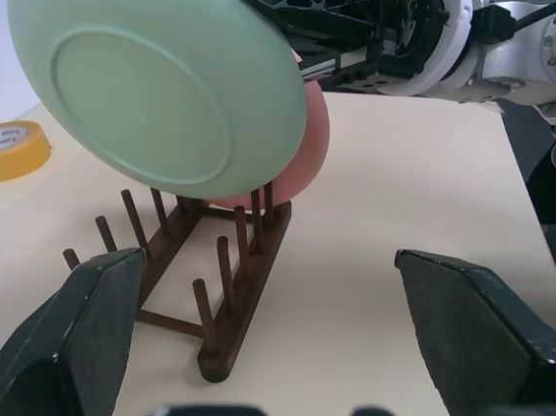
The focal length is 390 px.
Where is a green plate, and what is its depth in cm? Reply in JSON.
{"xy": [176, 84], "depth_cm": 18.3}
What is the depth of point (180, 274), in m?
0.344
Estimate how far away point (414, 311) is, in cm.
9.5
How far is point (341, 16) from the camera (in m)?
0.173
